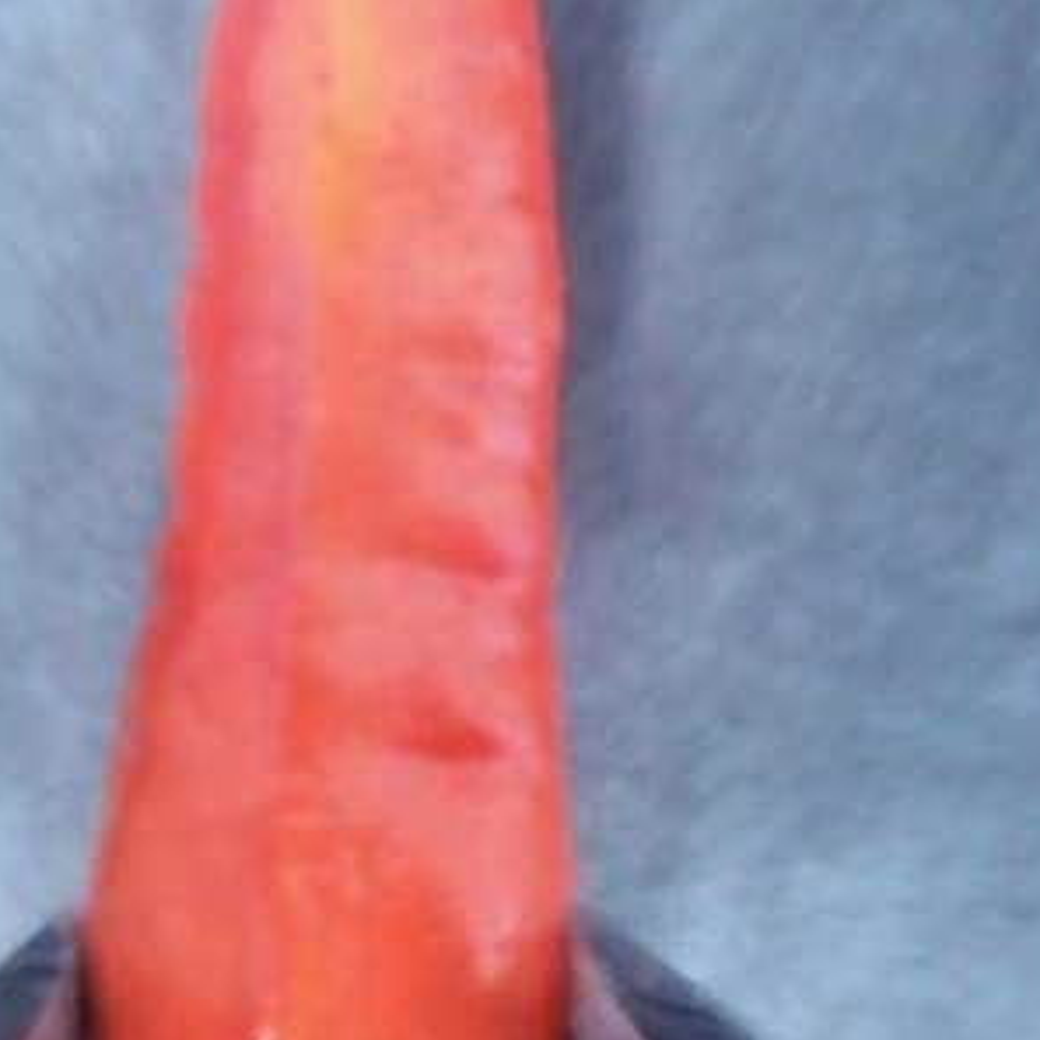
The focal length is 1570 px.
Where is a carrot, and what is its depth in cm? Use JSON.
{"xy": [323, 933], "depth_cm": 11.0}
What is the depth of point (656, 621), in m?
0.144
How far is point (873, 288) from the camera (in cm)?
13.8
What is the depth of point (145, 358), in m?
0.141
